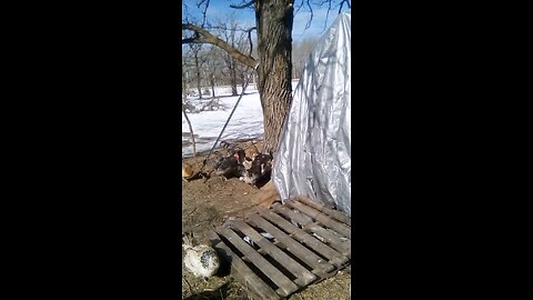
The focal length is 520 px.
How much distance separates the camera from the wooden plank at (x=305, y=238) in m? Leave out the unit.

5.03

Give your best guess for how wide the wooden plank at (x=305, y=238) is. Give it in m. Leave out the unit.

0.10

